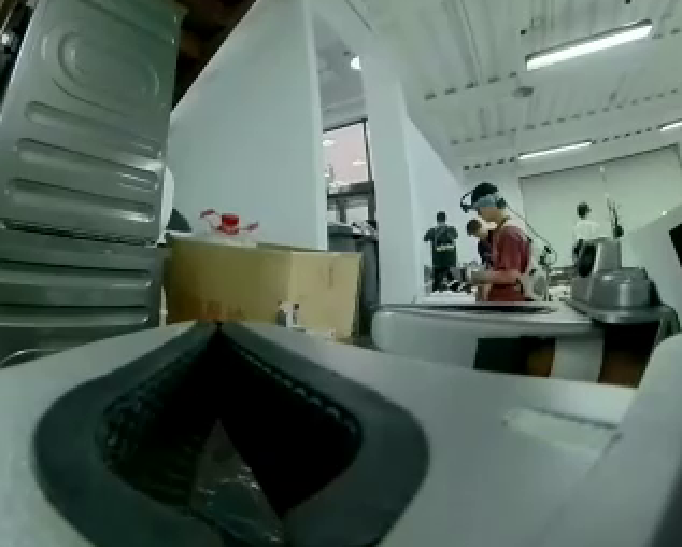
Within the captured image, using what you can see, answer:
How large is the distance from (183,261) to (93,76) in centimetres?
67.0

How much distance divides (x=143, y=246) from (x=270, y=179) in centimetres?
90.9

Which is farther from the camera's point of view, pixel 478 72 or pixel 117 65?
pixel 478 72

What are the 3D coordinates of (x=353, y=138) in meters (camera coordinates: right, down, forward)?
(0.408, -2.885, 6.976)

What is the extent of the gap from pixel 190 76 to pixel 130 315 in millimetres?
1663

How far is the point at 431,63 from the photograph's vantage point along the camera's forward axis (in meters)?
2.786

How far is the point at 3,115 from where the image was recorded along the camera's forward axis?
0.353 m

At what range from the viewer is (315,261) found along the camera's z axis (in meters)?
0.998

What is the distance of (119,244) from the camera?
66.5 centimetres

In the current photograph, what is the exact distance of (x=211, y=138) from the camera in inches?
65.50

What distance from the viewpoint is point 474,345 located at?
143 millimetres

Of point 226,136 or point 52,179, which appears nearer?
point 52,179

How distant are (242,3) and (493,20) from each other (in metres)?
2.045

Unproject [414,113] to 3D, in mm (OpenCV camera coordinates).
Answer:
(913, -1710, 3512)

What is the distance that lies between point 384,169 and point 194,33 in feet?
5.003

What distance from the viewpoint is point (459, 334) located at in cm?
14.8

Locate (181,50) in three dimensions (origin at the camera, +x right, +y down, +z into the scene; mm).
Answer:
(-849, -1271, 1408)

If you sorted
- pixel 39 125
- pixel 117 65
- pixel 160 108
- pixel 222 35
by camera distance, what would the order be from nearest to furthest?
1. pixel 39 125
2. pixel 117 65
3. pixel 160 108
4. pixel 222 35

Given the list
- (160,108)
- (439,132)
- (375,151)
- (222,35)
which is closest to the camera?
(160,108)

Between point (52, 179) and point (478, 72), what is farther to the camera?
point (478, 72)

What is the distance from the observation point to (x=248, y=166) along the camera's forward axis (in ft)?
5.147

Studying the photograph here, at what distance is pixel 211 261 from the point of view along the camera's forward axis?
97.7cm

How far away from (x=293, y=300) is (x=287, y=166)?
0.816m
